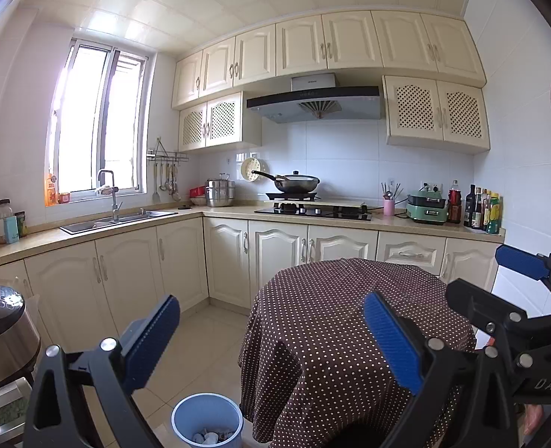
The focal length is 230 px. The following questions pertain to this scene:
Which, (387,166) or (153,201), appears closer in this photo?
(387,166)

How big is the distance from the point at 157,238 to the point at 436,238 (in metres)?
1.63

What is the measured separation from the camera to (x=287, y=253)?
1.43m

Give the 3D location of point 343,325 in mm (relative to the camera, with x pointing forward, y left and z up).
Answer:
(424, -140, -206)

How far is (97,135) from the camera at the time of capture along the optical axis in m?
1.31

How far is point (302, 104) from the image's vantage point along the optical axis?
143.1cm

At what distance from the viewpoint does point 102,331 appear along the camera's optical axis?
0.90 meters

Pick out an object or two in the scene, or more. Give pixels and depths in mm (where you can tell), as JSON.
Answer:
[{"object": "pink cup", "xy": [389, 207], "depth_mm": 1487}, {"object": "hob", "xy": [314, 210], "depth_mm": 1467}, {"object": "sink", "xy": [122, 218]}, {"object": "wok", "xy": [296, 183], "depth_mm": 1560}, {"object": "window", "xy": [97, 123]}, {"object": "round desk", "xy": [343, 317], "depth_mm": 457}]

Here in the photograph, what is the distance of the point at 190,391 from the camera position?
88.0cm

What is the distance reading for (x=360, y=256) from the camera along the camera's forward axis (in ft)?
4.04

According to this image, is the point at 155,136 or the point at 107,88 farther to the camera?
the point at 155,136

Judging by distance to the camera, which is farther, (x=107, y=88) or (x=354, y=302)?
(x=107, y=88)

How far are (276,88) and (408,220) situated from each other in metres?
1.36

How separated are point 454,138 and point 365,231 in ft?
2.98

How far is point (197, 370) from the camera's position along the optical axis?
1.05 m

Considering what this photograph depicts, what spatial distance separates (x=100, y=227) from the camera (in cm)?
101.2

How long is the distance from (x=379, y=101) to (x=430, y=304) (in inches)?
47.74

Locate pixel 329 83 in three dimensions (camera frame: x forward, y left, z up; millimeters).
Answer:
(1304, -364, 940)
